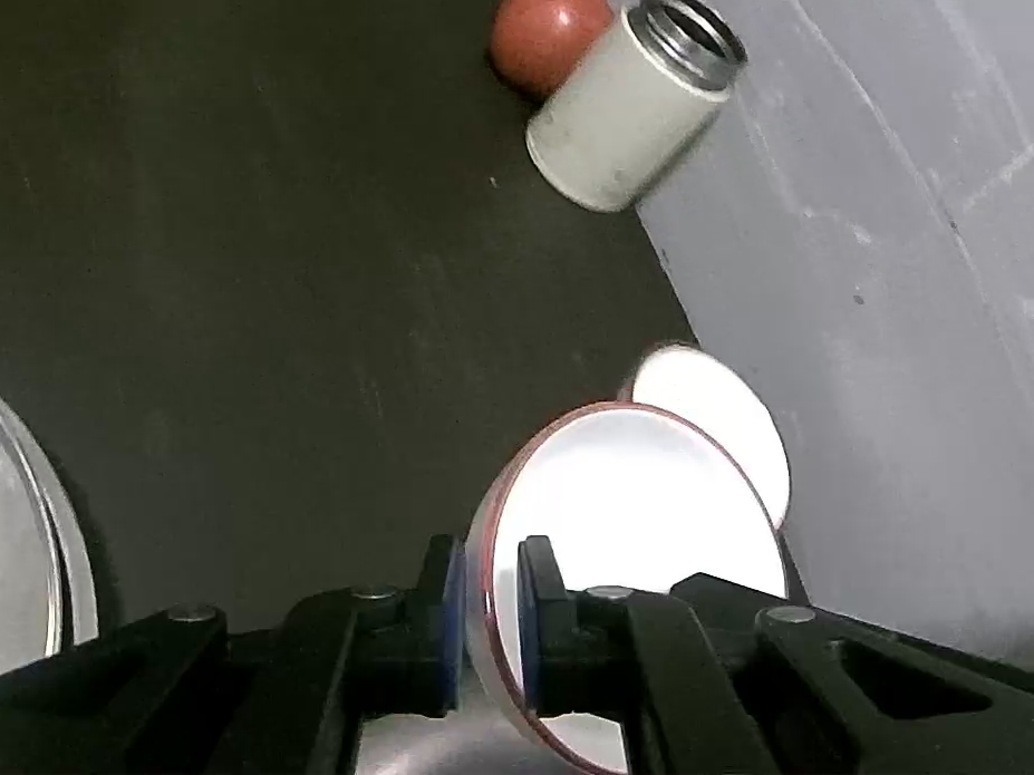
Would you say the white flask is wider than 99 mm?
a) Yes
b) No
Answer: b) No
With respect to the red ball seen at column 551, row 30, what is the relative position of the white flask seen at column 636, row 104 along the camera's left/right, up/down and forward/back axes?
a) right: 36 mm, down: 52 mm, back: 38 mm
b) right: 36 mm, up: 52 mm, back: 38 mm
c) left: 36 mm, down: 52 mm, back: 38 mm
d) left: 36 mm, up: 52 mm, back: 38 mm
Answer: a) right: 36 mm, down: 52 mm, back: 38 mm
